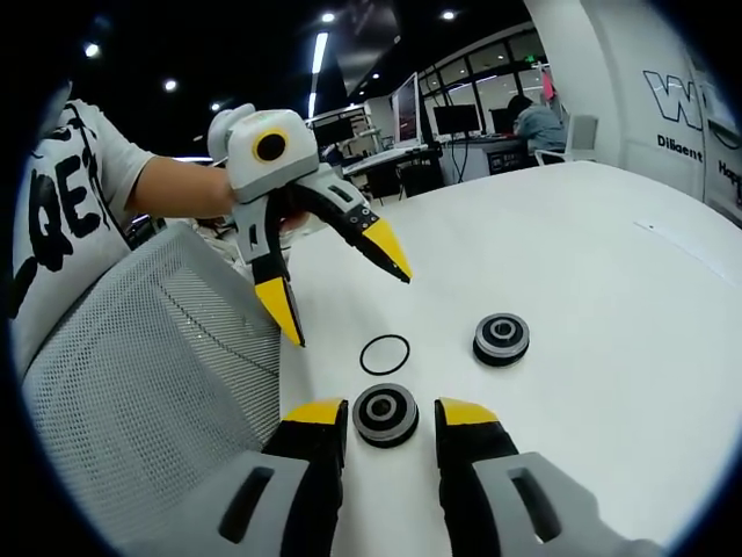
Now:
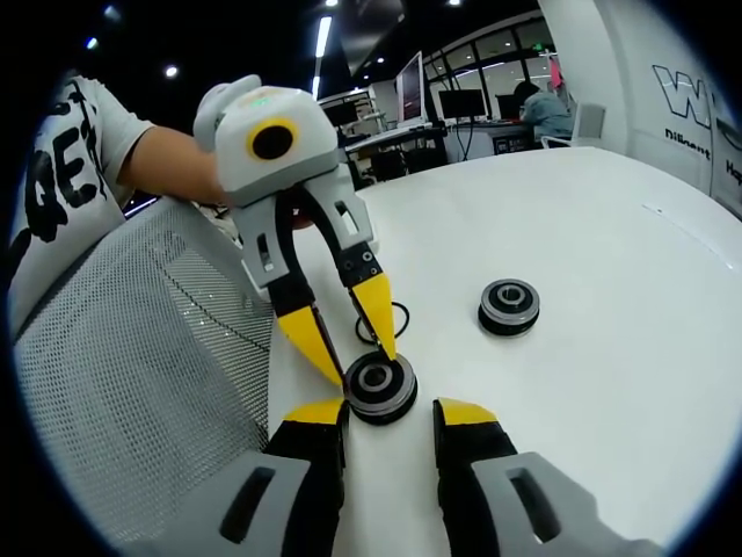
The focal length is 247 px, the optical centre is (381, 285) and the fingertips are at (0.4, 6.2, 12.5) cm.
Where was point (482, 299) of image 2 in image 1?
[477, 333]
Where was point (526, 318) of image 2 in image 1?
[517, 350]
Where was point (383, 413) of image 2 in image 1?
[388, 438]
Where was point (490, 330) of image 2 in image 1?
[484, 361]
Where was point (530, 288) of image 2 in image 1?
[520, 321]
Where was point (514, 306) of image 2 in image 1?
[505, 340]
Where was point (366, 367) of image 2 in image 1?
[373, 398]
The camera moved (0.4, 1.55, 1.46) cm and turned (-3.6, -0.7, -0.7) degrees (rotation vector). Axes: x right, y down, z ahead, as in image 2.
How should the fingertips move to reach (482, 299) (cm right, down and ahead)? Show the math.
Same point in image 1: (477, 333)
Lens distortion: too large to triangulate
Depth ~ 15.4 cm
Right of the camera ~ 6.7 cm
Down from the camera ~ 0.9 cm
Offset = (right, down, depth) - fingertips = (6.7, 0.9, 15.4) - (0.4, 6.2, 12.5) = (6.3, -5.3, 2.9) cm
Would the fingertips close on that exact spot? no
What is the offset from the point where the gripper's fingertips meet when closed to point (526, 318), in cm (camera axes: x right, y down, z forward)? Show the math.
Same point in image 1: (517, 350)
Lens distortion: too large to triangulate
Depth ~ 13.2 cm
Right of the camera ~ 8.9 cm
Down from the camera ~ 2.0 cm
Offset = (right, down, depth) - fingertips = (8.9, 2.0, 13.2) - (0.4, 6.2, 12.5) = (8.5, -4.2, 0.7) cm
Would the fingertips close on that exact spot? no
